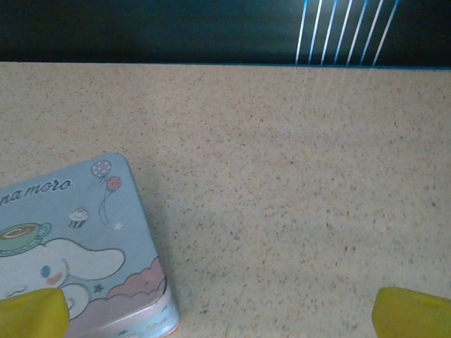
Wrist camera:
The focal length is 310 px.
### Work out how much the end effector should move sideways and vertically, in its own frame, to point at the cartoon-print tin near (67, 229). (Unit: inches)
Left 3.9 in, down 1.6 in.

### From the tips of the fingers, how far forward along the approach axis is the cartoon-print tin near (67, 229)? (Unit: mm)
101 mm.

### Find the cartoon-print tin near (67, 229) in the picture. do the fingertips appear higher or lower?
Lower.

